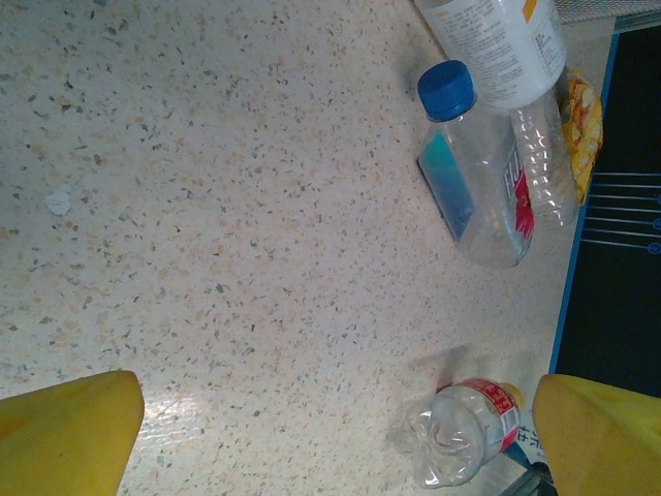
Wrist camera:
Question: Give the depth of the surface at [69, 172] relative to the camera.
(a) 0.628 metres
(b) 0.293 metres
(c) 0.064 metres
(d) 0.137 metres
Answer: d

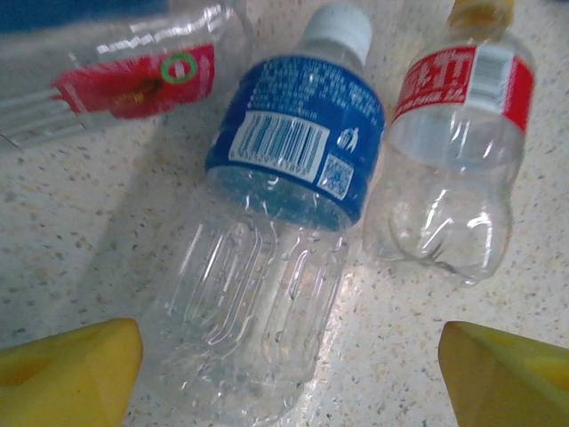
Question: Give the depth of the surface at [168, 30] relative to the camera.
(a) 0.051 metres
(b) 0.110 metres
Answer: b

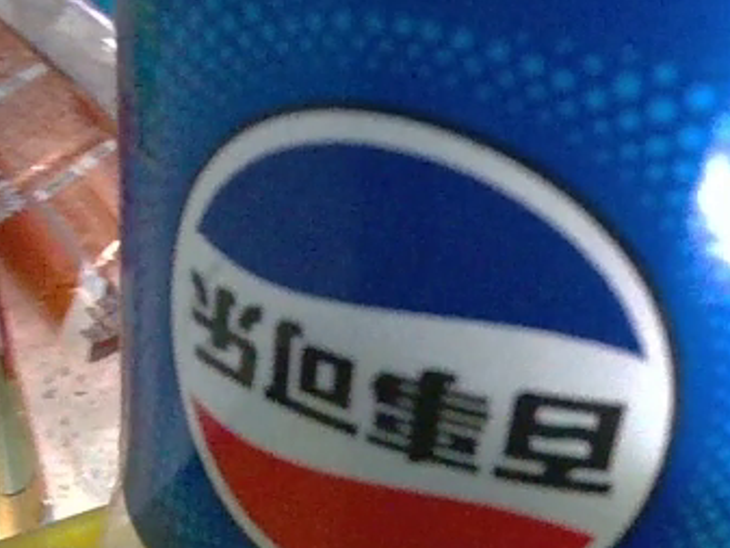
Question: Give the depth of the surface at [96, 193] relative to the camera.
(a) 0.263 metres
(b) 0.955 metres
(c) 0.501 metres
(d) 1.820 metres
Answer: a

